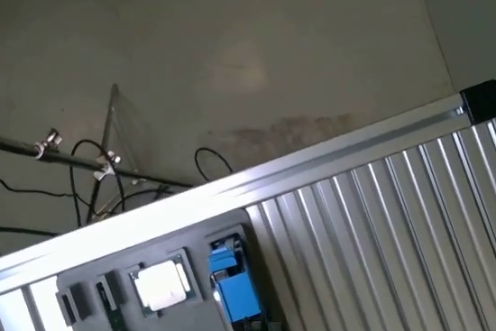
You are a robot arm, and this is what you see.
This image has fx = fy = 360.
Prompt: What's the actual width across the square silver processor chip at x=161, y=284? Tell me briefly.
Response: Approximately 49 mm.

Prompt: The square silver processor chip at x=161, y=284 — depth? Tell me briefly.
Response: Close to 348 mm.

